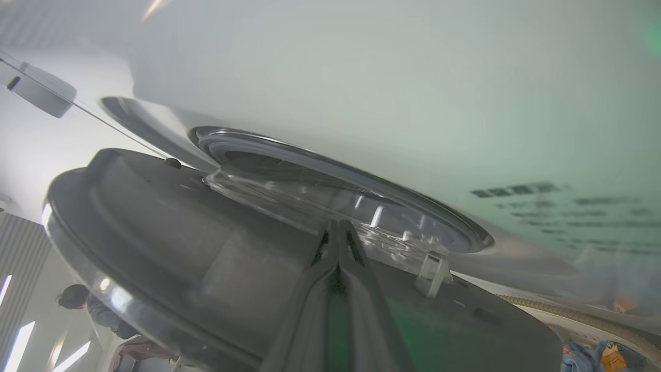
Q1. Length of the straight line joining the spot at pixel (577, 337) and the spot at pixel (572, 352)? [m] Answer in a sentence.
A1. It's about 0.023 metres.

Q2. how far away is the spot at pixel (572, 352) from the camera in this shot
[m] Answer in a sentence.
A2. The depth is 0.350 metres.

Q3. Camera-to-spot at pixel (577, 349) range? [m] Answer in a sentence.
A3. It's 0.351 metres away.

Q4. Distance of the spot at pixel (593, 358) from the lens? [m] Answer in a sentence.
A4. I'd estimate 0.333 metres.

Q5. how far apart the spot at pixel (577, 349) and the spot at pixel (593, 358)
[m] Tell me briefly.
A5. Close to 0.021 metres.

